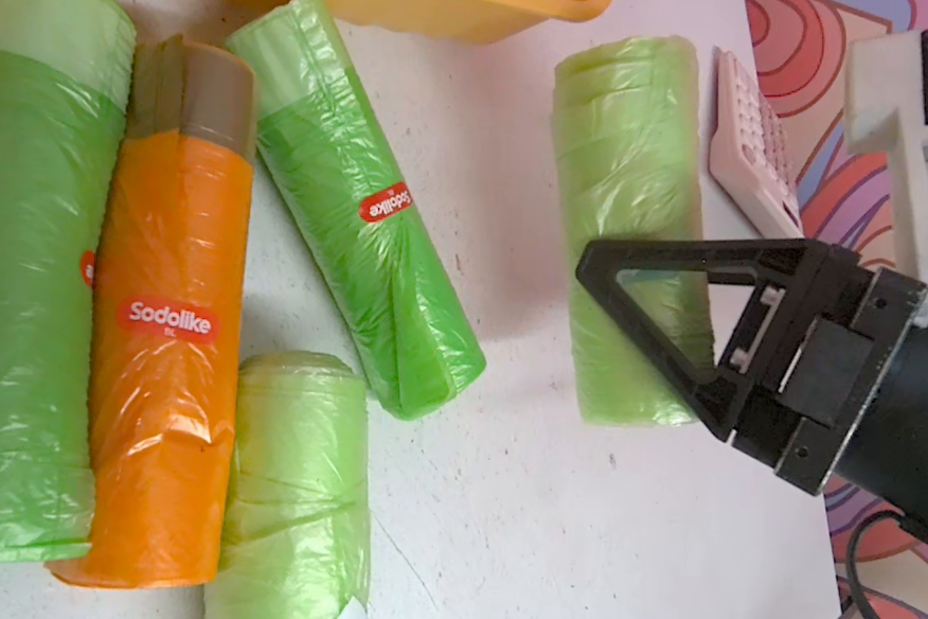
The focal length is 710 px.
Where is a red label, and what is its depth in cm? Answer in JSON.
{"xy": [168, 319], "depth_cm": 19.7}
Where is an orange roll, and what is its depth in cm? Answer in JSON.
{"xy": [176, 227], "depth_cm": 20.1}
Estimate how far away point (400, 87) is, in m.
0.326
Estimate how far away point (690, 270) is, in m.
0.253
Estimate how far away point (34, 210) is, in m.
0.180
